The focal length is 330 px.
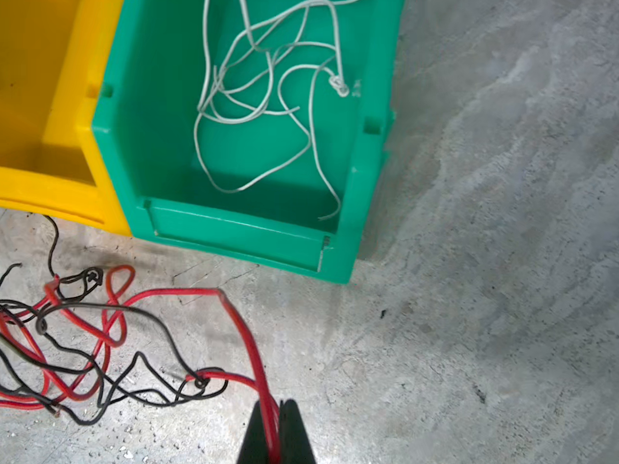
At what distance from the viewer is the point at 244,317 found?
0.197m

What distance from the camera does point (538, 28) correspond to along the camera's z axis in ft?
0.666

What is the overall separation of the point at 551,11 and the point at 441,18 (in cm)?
5.8

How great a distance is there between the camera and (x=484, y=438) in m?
0.180

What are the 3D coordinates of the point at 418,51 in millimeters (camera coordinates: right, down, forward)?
(64, -102, 207)

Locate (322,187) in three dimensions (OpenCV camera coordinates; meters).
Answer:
(0.007, -0.025, 0.198)

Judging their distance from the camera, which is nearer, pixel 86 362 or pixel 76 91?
pixel 86 362

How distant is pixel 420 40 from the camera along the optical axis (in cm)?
20.8

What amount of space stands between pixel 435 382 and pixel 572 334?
0.232 ft

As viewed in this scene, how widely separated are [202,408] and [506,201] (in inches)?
8.07

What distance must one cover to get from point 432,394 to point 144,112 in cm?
19.9

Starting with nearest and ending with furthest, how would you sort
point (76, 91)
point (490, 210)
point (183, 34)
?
1. point (183, 34)
2. point (490, 210)
3. point (76, 91)

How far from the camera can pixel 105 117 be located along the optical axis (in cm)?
13.1

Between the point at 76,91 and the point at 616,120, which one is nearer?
the point at 616,120

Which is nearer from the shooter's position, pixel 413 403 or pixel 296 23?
pixel 413 403

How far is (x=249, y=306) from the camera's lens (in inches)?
7.77

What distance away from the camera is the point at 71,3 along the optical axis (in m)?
0.224

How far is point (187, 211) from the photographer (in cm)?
15.8

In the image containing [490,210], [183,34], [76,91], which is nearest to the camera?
[183,34]

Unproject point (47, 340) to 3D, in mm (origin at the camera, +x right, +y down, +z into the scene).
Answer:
(-177, 69, 205)

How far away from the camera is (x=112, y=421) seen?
19.6cm

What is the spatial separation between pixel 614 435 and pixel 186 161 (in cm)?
25.9

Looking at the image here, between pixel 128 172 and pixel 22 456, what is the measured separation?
20.1 centimetres
